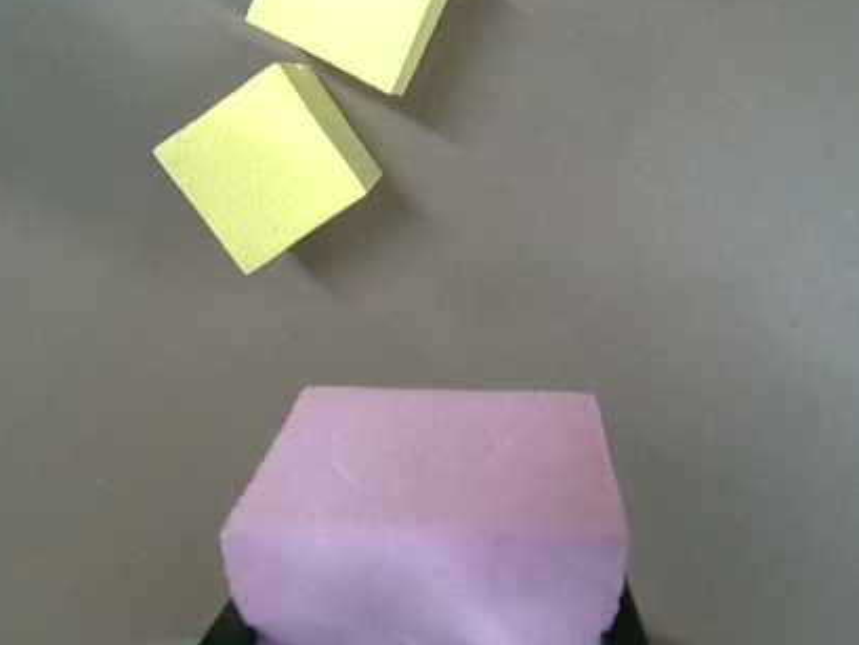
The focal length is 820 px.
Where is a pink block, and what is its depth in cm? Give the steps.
Pixel: (425, 543)
Edges: (236, 601), (616, 601)
Span in the image = 616 - 236 = 380 px
True span ~ 5.9 cm
Depth = focal length * true span / span in the image = 820 * 5.9 / 380 = 12.7 cm
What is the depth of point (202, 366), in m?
0.400
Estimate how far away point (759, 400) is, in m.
0.408
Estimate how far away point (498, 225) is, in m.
0.383
